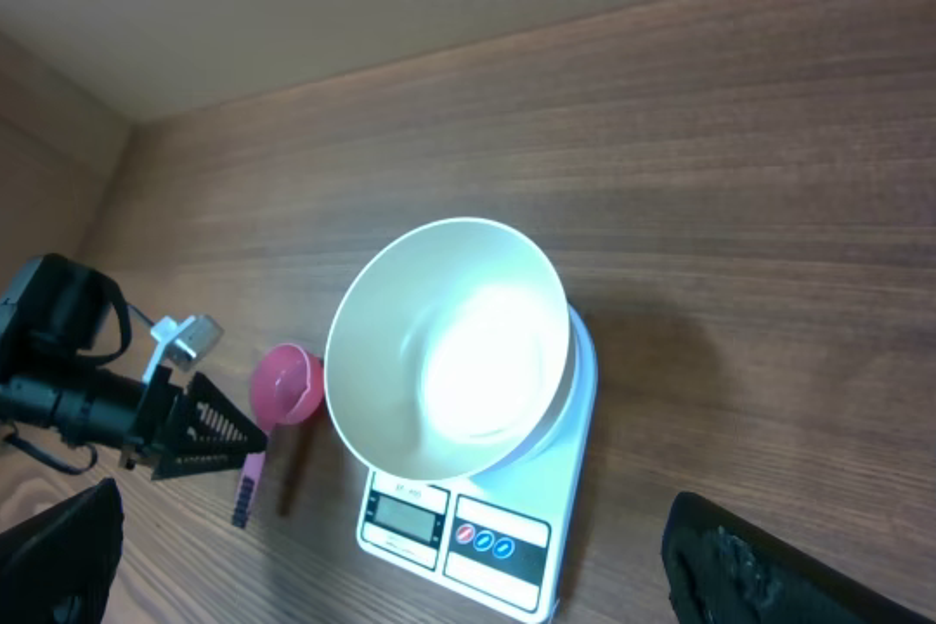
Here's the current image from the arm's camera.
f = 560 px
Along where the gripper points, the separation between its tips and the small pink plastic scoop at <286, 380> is 0.37 m.
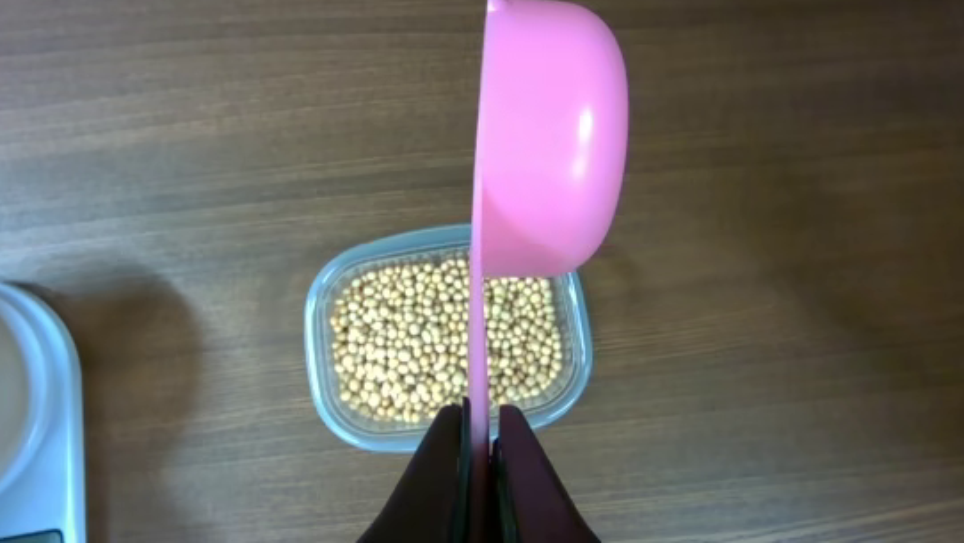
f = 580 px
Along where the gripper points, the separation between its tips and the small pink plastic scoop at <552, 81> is 0.04 m.
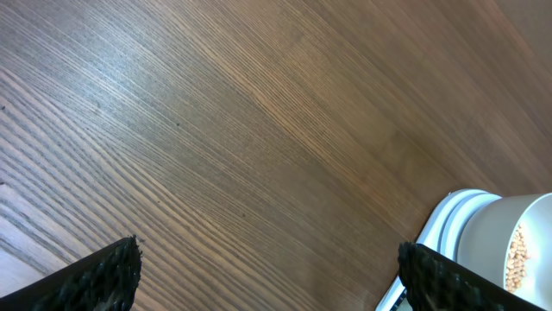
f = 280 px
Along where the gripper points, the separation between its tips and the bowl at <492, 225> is 0.16 m.
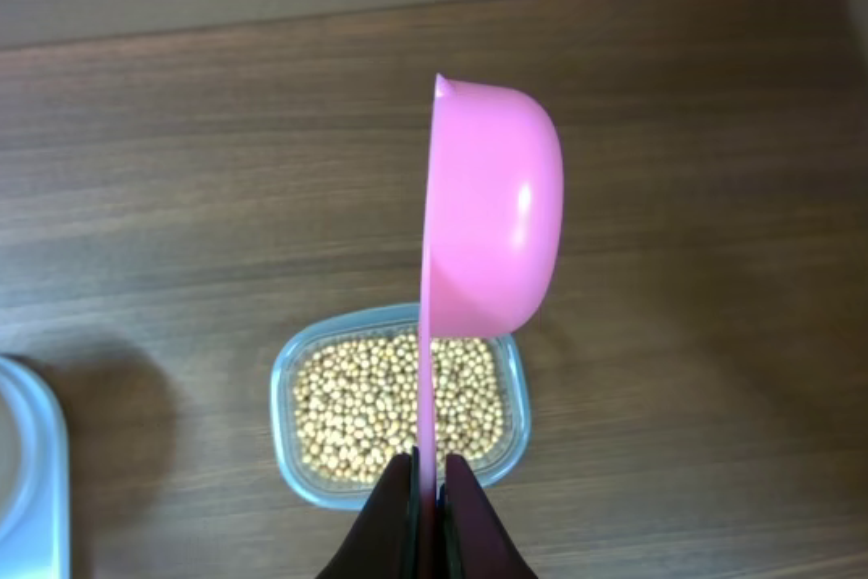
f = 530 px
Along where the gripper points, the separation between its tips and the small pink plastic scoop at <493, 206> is 0.04 m.
